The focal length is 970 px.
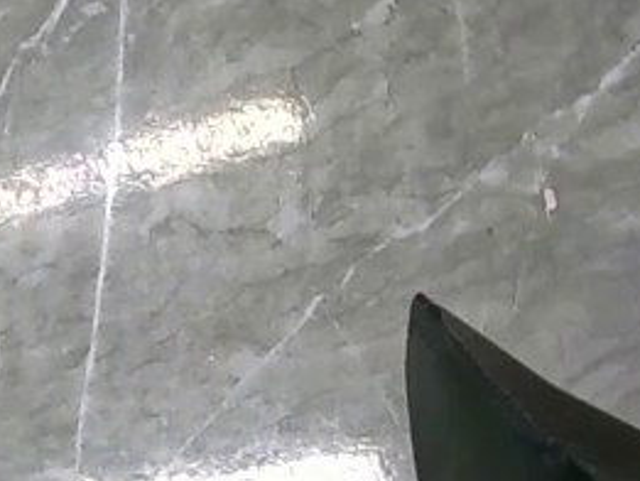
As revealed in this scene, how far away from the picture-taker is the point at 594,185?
0.318 meters

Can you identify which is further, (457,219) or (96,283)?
(96,283)

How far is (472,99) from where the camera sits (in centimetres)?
32.3

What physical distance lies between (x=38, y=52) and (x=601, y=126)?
203mm

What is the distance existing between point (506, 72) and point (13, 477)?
0.794ft

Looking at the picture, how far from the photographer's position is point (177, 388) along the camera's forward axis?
0.357 metres

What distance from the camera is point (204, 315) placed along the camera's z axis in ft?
1.155

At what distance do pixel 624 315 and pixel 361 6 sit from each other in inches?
5.22

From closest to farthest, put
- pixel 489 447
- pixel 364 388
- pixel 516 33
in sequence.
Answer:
pixel 489 447 → pixel 516 33 → pixel 364 388

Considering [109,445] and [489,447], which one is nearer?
[489,447]

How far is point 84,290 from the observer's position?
1.186 ft

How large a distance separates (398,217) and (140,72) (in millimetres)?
107

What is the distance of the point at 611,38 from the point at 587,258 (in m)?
0.071

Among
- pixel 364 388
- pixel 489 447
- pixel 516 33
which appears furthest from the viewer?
pixel 364 388

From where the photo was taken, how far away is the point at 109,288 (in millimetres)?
359

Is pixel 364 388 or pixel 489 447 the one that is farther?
pixel 364 388

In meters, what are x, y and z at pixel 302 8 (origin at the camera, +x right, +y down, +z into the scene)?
(-0.006, -0.080, 0.332)

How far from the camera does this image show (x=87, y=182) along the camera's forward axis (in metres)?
0.357

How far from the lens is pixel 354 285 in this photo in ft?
1.110

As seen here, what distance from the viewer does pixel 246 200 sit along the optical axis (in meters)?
0.344

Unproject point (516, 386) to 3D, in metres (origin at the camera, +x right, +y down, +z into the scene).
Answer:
(0.022, 0.016, 0.110)

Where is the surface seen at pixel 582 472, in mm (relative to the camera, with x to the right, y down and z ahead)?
(22, 20, 86)

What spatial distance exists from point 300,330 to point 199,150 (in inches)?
2.89
